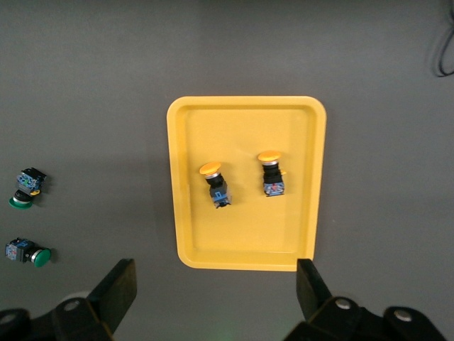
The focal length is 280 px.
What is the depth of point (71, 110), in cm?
50.5
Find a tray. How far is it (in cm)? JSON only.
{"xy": [260, 232], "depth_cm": 55.2}
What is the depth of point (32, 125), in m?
0.519
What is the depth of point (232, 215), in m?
0.545
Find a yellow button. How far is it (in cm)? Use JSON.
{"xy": [210, 168], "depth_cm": 48.4}
